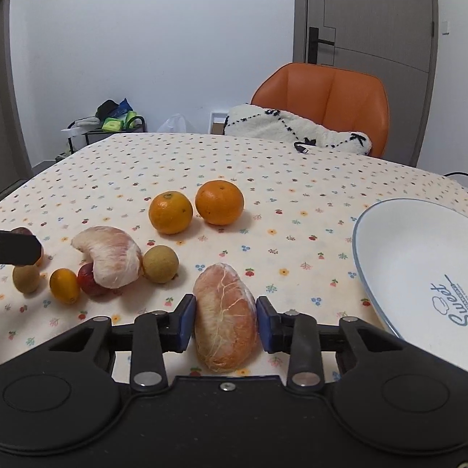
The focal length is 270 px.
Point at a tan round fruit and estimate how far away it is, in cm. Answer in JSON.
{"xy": [160, 263], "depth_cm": 18.2}
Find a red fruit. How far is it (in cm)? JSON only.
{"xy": [90, 279], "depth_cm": 16.8}
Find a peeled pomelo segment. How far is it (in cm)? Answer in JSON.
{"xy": [225, 316], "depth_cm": 12.6}
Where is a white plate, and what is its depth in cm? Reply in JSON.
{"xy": [437, 262], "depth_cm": 19.6}
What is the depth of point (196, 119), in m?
1.704
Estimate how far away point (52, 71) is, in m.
1.658
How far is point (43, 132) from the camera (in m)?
2.075
